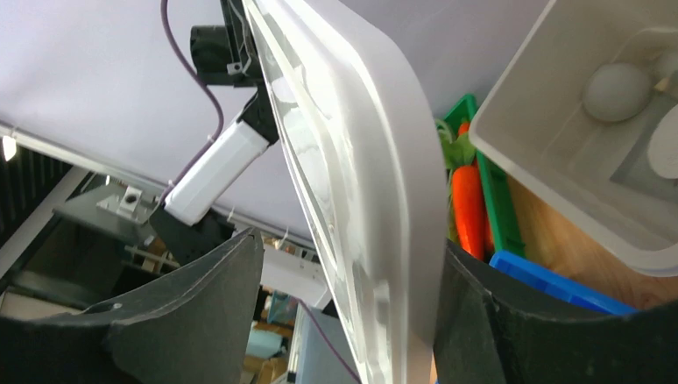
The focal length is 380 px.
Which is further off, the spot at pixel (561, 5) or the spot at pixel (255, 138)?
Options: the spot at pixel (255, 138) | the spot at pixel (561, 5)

the spot at pixel (255, 138)

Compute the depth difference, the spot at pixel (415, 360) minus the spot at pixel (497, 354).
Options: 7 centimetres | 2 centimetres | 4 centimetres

4 centimetres

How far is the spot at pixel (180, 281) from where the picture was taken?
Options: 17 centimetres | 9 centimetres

9 centimetres

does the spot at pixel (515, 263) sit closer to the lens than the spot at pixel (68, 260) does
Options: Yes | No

Yes

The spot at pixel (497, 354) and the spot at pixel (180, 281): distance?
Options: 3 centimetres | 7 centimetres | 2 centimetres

7 centimetres

